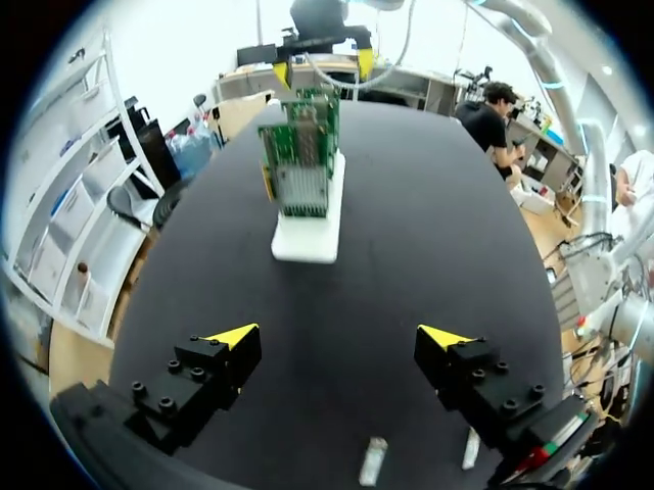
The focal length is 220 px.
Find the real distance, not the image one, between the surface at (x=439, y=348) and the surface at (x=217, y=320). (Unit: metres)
0.22 meters

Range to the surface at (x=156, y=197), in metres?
1.24 meters

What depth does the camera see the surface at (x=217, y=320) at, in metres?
0.20 meters

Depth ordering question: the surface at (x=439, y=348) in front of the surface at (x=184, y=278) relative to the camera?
yes

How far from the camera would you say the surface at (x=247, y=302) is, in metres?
0.22 meters

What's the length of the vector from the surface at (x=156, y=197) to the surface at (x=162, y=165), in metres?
0.27 meters

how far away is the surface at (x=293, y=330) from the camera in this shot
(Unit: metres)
0.21 meters

